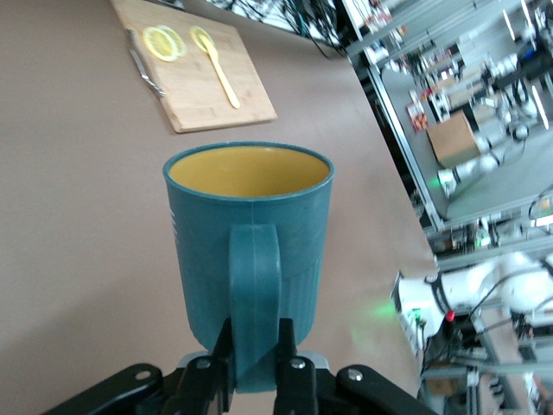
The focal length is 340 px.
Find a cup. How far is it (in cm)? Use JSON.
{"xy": [248, 202], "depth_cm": 12.4}
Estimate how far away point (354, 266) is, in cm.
93.9
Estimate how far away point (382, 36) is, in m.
1.604
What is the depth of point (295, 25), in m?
1.186
